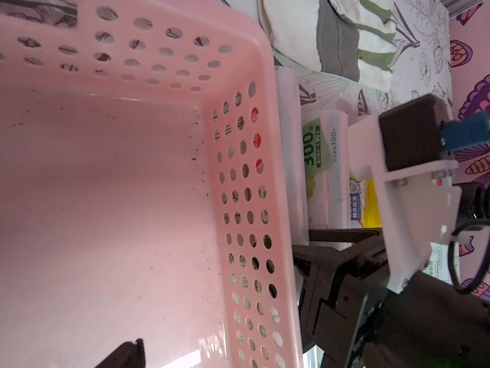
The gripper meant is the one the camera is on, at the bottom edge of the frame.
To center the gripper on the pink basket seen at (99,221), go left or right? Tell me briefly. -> The pink basket seen at (99,221)? left.
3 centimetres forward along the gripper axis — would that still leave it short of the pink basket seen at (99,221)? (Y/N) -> Y.
